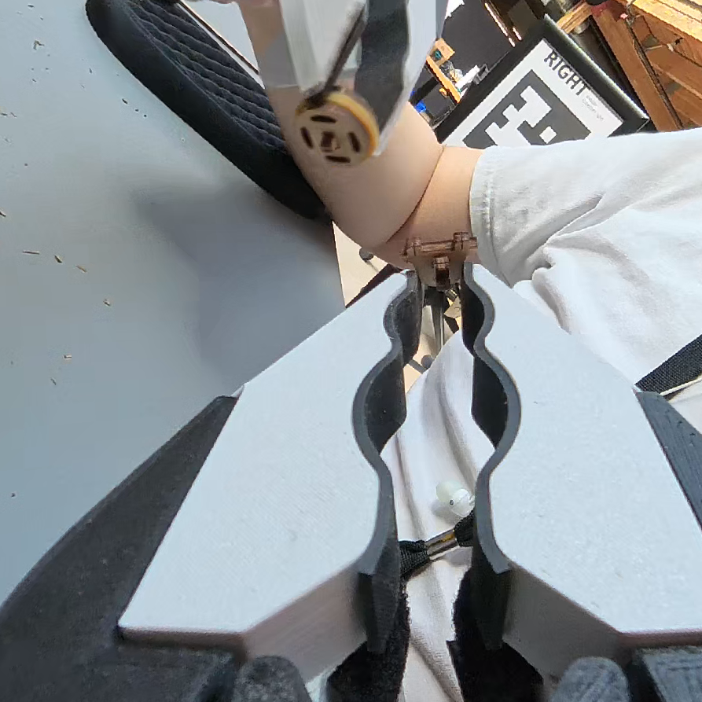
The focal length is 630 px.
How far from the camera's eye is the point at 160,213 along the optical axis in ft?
1.01

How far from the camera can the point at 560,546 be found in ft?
0.23

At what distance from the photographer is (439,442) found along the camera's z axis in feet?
1.10

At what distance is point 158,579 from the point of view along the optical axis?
0.07m

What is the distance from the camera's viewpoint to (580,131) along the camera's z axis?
34.43 inches

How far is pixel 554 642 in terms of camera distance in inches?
2.63
